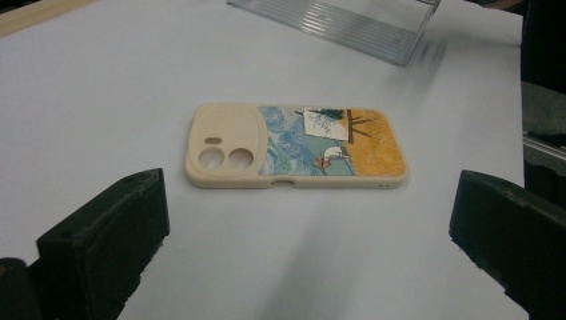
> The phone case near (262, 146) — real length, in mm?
That's around 167 mm.
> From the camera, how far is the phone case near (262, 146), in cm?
Looks like 22.9 cm.
